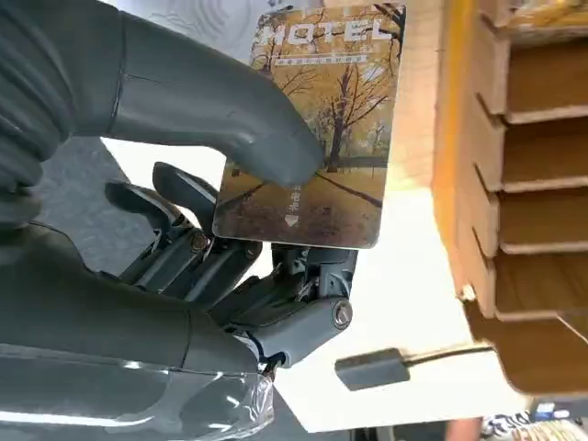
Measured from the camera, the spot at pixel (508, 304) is 17.1 cm away.
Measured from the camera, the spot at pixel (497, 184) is 15.2 cm away.
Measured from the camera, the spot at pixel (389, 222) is 32.5 cm away.
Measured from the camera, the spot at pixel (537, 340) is 20.0 cm away.
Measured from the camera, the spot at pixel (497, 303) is 17.3 cm away.
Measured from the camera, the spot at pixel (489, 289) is 16.8 cm away.
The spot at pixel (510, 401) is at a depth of 49.6 cm.
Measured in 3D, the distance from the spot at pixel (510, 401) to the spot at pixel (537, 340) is 37.5 cm.
